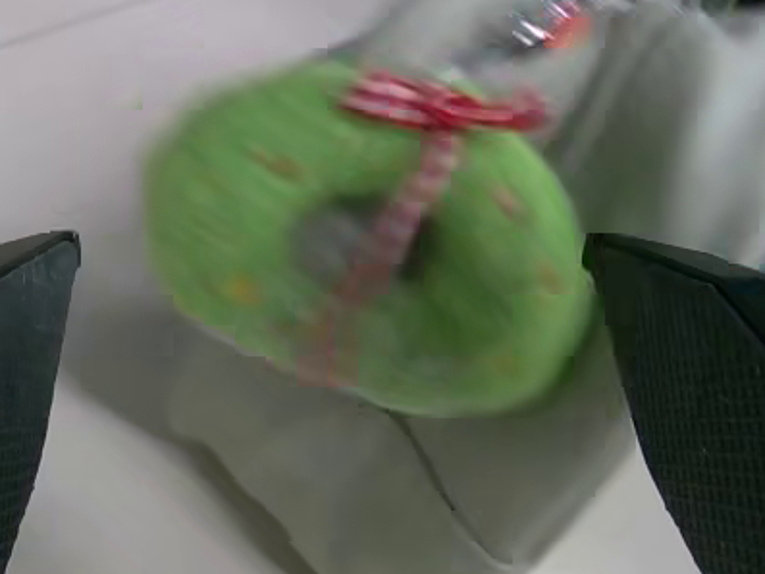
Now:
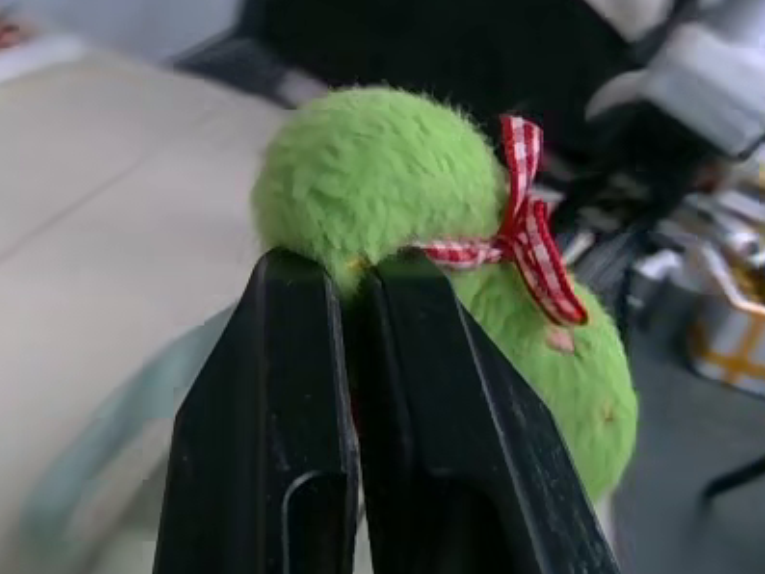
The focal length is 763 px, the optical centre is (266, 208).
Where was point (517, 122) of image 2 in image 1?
on the gripper
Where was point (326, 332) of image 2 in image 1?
on the gripper
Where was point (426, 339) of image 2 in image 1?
on the gripper
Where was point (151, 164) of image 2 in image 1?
out of view
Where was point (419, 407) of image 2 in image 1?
on the gripper
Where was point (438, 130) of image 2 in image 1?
moved
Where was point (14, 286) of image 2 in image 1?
out of view
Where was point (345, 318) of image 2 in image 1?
on the gripper
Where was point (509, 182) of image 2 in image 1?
on the gripper
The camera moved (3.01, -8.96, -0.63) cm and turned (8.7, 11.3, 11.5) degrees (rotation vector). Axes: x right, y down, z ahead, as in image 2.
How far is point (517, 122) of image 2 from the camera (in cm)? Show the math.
Same point in image 1: it moves with the camera, so can't triangulate
Depth by eye ≈ 10.7 cm
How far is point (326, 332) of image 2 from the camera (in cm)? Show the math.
Same point in image 1: it moves with the camera, so can't triangulate
Depth by eye ≈ 7.3 cm
